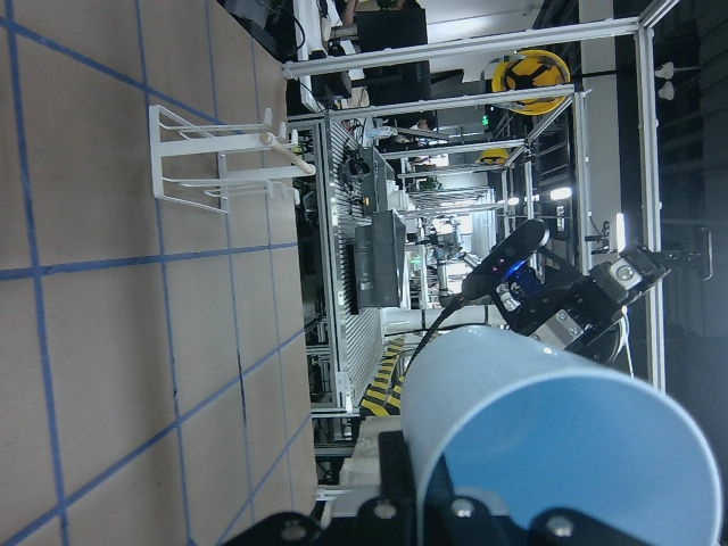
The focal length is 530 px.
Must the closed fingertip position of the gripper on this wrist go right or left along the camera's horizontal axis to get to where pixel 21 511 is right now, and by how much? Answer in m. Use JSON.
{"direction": "left", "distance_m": 0.329}

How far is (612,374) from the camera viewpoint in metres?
0.142

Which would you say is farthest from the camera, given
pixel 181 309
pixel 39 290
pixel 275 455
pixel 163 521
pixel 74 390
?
pixel 275 455

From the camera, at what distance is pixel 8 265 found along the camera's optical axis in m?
0.485

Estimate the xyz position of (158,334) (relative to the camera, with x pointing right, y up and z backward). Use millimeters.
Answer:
(-289, -83, -731)

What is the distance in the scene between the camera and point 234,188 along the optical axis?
102.6 centimetres

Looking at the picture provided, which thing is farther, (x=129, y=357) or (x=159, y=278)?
(x=159, y=278)

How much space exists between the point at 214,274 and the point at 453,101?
4.189 ft

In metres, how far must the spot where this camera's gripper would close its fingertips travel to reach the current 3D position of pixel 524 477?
0.066

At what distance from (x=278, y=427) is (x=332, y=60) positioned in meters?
0.936

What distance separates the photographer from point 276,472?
117.7 cm

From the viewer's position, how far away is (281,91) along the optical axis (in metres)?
1.395

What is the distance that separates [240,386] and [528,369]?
0.923m

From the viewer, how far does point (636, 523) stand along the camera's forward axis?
0.167 m

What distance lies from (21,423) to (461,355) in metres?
0.481

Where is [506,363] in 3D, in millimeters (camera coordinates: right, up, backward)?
(41, -26, -154)

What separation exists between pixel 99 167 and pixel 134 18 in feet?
0.795

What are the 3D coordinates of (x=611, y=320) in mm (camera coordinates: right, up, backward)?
(148, -27, -319)

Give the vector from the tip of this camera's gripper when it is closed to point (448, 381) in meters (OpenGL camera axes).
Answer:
(0.012, 0.025, 0.000)

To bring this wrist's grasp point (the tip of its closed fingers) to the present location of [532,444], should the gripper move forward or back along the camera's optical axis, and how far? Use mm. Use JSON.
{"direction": "forward", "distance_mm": 47}

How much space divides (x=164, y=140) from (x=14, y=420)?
0.446 metres

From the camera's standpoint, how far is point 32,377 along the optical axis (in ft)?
1.652

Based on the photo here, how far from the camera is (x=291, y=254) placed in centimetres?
139.2

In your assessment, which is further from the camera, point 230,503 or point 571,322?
point 230,503

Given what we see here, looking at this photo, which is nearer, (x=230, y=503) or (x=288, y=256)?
(x=230, y=503)

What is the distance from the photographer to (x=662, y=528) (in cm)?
16.0

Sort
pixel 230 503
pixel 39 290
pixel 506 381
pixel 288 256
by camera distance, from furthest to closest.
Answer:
pixel 288 256, pixel 230 503, pixel 39 290, pixel 506 381
